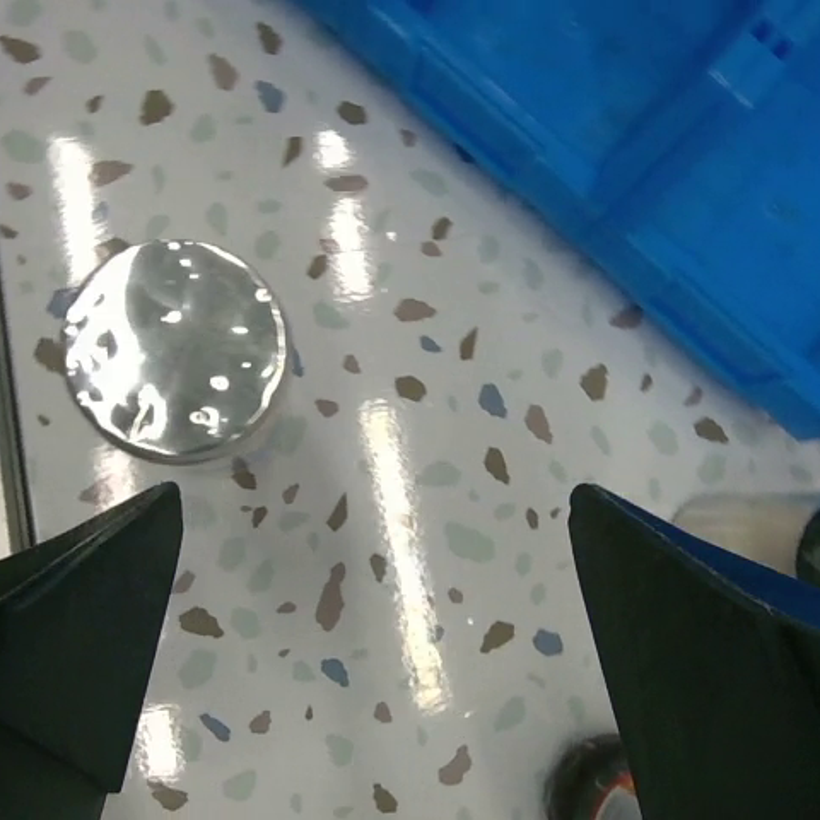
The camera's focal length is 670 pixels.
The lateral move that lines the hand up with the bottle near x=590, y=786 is 9.2 centimetres to the right.
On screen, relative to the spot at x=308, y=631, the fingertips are higher.
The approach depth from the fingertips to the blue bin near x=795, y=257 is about 22.5 centimetres.
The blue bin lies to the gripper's right.
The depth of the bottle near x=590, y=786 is 28.7 centimetres.
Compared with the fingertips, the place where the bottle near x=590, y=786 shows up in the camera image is lower.
